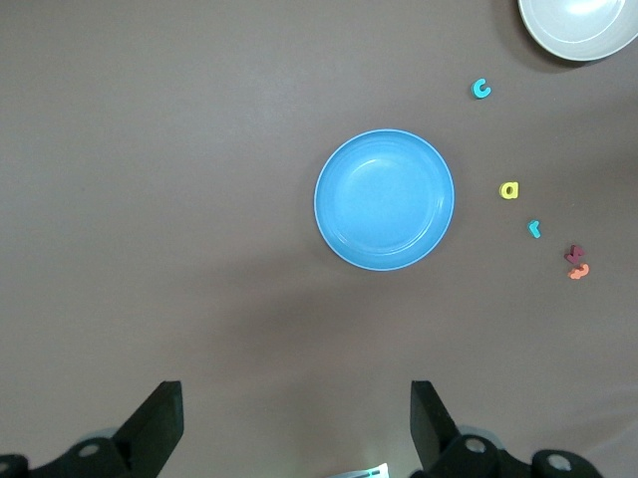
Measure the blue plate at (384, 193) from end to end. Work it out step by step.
Actual size ≈ 19.7 cm
Edge pixels: (384, 129), (384, 270)
Size in pixels = 270 − 129 = 141 px
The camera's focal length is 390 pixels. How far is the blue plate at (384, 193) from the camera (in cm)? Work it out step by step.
Distance from the camera = focal length × actual size / size in pixels = 390 × 19.7 / 141 = 54.5 cm
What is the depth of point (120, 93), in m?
0.504
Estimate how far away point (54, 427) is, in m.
0.592
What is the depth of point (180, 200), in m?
0.538
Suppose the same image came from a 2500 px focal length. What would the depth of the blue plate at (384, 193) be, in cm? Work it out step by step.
Distance from the camera = focal length × actual size / size in pixels = 2500 × 19.7 / 141 = 349.3 cm
